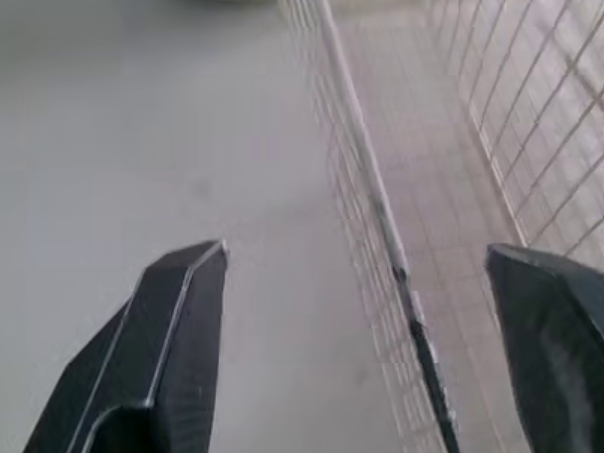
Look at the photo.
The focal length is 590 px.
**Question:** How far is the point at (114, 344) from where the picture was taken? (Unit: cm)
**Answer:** About 6.8 centimetres from the camera.

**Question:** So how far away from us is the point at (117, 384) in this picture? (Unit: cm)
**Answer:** The depth is 6.3 centimetres.

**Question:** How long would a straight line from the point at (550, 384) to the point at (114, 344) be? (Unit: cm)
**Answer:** Roughly 5.6 centimetres.

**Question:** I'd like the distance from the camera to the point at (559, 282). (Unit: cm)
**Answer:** About 7.5 centimetres from the camera.

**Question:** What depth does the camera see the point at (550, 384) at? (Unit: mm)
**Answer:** That's 77 millimetres.

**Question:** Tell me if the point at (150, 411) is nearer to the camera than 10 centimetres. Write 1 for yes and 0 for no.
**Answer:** 1

